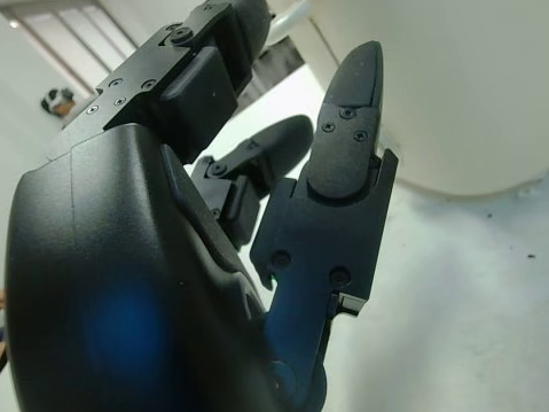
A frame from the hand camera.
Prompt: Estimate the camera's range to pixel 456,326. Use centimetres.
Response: 14.9 centimeters

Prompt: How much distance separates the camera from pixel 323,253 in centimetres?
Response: 7.7 centimeters

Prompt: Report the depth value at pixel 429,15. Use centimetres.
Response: 13.1 centimeters

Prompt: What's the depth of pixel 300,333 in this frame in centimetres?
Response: 6.9 centimeters

